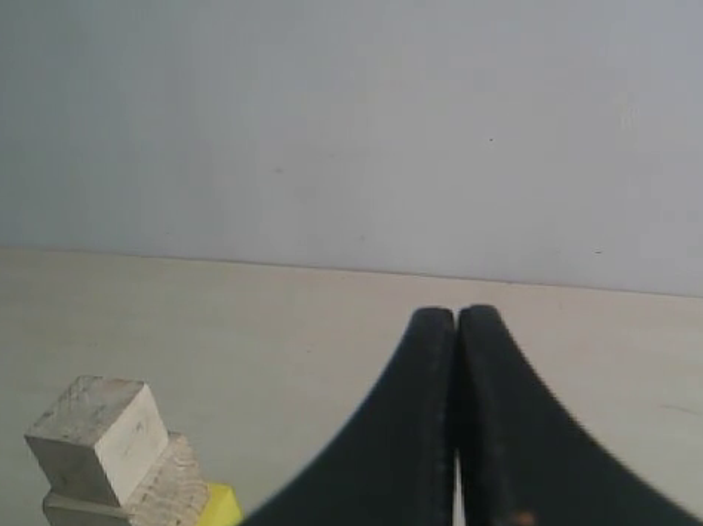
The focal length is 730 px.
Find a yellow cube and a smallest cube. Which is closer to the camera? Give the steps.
Yellow cube: at (220, 513), depth ≈ 40.5 cm
Smallest cube: at (101, 436), depth ≈ 33.0 cm
Comparison: 33.0 < 40.5
Closer: smallest cube
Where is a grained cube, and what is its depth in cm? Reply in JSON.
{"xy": [150, 504], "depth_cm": 35.7}
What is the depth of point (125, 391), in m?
0.352
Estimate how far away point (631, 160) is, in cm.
63.3
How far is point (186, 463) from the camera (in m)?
0.390
